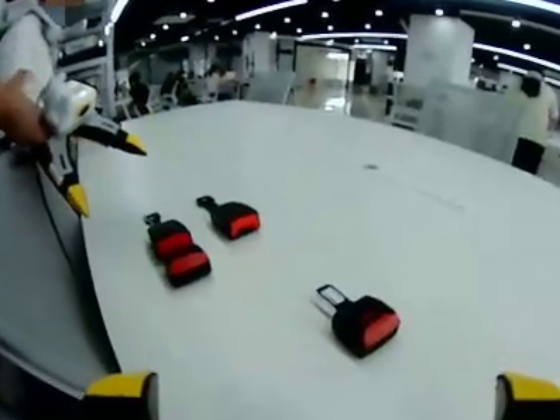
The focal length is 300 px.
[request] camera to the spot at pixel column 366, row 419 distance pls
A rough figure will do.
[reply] Depth: 17 centimetres.
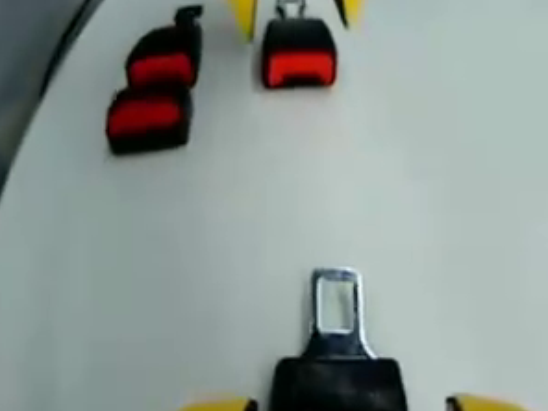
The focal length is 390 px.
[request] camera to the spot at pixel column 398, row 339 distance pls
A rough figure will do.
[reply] Depth: 16 centimetres.
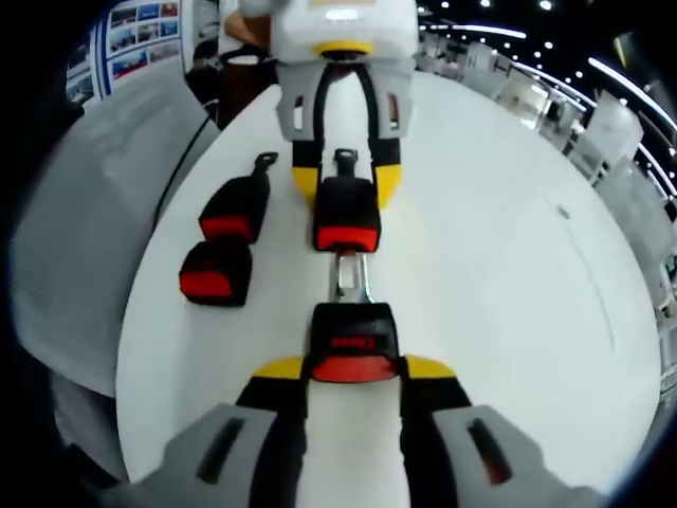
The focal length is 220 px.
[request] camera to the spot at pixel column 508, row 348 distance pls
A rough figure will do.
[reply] Depth: 13 centimetres.
